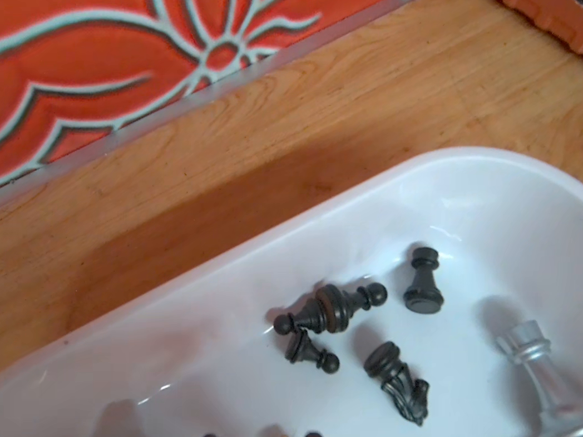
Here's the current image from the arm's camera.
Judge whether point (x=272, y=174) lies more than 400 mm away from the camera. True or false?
false
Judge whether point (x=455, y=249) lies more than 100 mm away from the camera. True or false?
true
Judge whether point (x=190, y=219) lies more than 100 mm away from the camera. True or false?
true
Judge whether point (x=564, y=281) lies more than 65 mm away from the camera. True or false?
true
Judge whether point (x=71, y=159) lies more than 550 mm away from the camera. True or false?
false
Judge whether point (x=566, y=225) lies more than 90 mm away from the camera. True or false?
true
